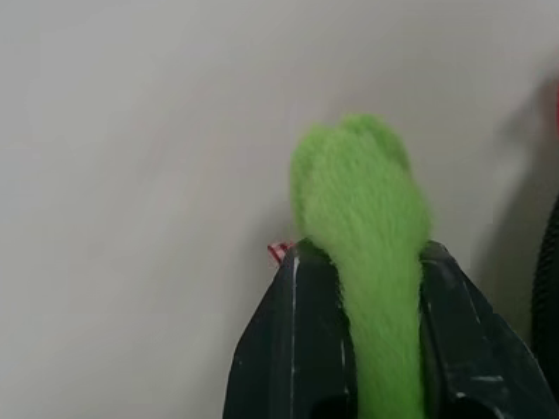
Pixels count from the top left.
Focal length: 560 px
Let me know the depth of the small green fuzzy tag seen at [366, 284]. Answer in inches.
2.9in

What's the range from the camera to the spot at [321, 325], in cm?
6.8cm

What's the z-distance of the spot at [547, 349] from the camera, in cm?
9.7cm

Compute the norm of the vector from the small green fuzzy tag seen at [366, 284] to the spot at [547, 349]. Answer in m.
0.046m

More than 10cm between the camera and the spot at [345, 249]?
No

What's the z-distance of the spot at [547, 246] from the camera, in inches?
4.2in

